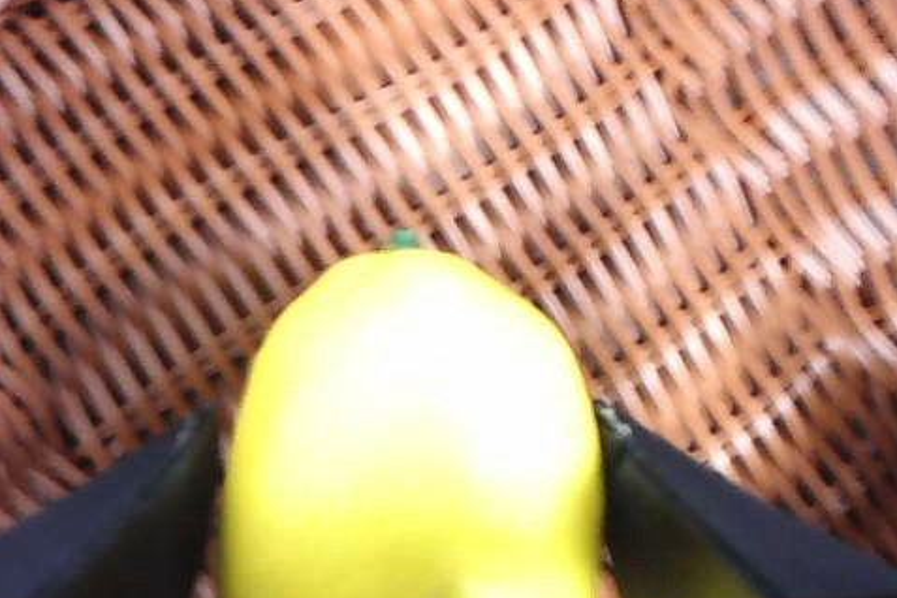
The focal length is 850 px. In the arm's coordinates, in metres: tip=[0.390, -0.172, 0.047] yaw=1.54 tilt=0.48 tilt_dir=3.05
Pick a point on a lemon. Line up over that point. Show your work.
Lemon: pixel (412, 501)
Spot straight below the gripper: (403, 431)
Error right in the picture ≈ 0.000 m
Error up in the picture ≈ -0.006 m
Picture right, in the arm's axes = (cos(yaw), sin(yaw)) = (cos(1.54), sin(1.54)) = (0.031, 1.000)
Picture up, in the arm's axes = (-sin(yaw), cos(yaw)) = (-1.000, 0.031)
Move = error right * picture right + error up * picture up = 0.000 * (0.031, 1.000) + (-0.006) * (-1.000, 0.031) = (0.006, 0.000) m
New position = tip + move = (0.390, -0.172) + (0.006, 0.000) = (0.396, -0.172) m
Distance to move = sqrt(0.006^2 + 0.000^2) = 0.006 m
Lined up to begin with (within 0.02 m)? 0.006 < 0.02, so yes
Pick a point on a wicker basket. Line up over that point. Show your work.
Wicker basket: pixel (136, 61)
Spot straight below the gripper: (403, 431)
Error right in the picture ≈ -0.049 m
Error up in the picture ≈ 0.069 m
Picture right, in the arm's axes = (cos(yaw), sin(yaw)) = (cos(1.54), sin(1.54)) = (0.031, 1.000)
Picture up, in the arm's axes = (-sin(yaw), cos(yaw)) = (-1.000, 0.031)
Move = error right * picture right + error up * picture up = -0.049 * (0.031, 1.000) + 0.069 * (-1.000, 0.031) = (-0.071, -0.047) m
New position = tip + move = (0.390, -0.172) + (-0.071, -0.047) = (0.319, -0.219) m
Distance to move = sqrt((-0.071)^2 + (-0.047)^2) = 0.085 m
Lined up to begin with (within 0.02 m)? 0.085 >= 0.02, so no
